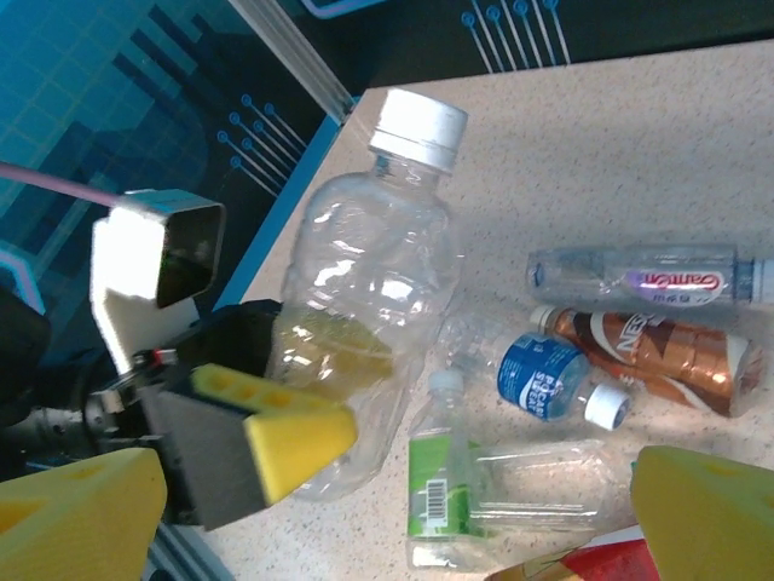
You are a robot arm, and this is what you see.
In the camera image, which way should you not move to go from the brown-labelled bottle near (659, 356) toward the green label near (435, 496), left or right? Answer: Right.
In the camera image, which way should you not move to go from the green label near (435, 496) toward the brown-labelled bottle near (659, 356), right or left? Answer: Left.
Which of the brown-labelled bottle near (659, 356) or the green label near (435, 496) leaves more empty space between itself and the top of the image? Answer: The green label.
